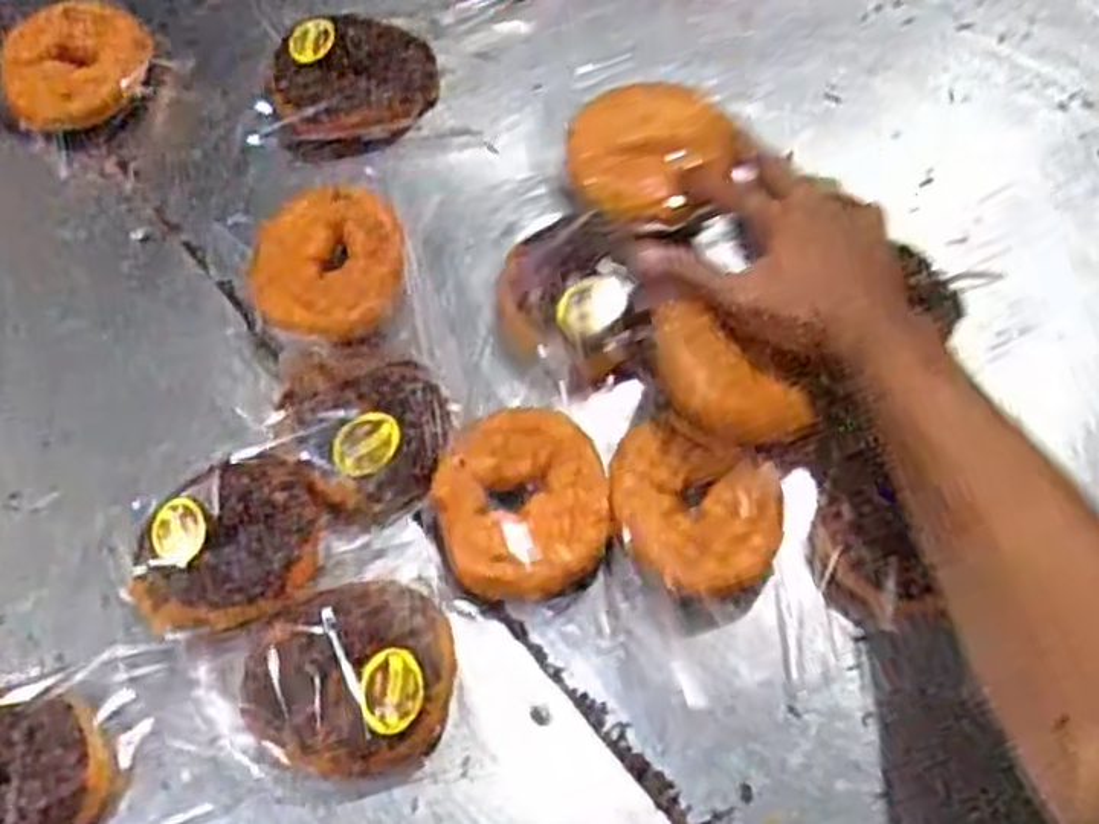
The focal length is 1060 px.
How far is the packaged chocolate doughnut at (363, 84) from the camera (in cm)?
70.9
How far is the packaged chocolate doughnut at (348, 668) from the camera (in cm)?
54.3
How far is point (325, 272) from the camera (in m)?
0.645
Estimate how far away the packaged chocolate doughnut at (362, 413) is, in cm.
60.0
